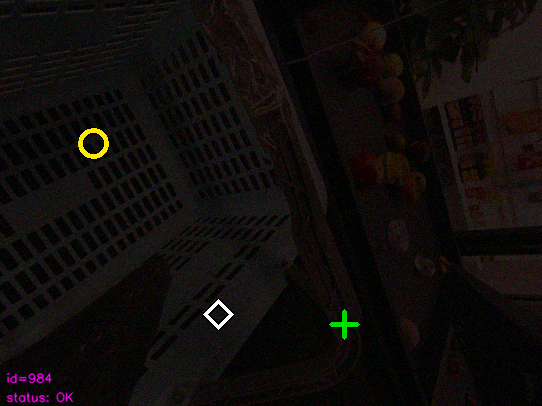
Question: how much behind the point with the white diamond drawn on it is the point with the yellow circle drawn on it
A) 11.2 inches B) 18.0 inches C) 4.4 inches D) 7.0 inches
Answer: C

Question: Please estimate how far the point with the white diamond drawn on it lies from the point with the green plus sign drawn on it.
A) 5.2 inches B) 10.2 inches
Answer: A

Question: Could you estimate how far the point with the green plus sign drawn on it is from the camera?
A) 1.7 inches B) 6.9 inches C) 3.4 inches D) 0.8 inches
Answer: B

